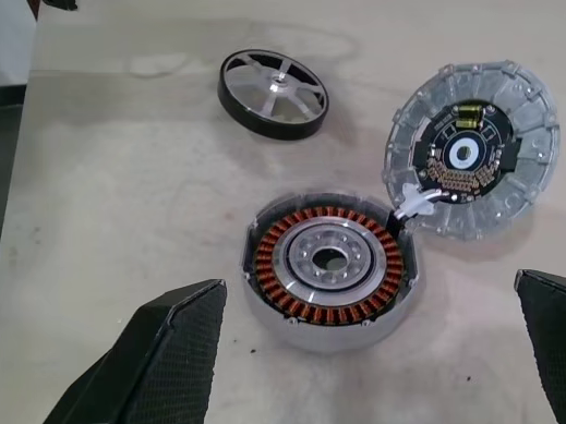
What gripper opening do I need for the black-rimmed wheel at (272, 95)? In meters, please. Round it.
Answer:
Just about 0.08 m.
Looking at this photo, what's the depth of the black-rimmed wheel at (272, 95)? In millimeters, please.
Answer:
Approximately 311 mm.
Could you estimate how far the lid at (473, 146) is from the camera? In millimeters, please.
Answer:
That's 220 mm.
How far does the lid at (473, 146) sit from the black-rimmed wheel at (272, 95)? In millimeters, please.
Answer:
Around 160 mm, point to point.
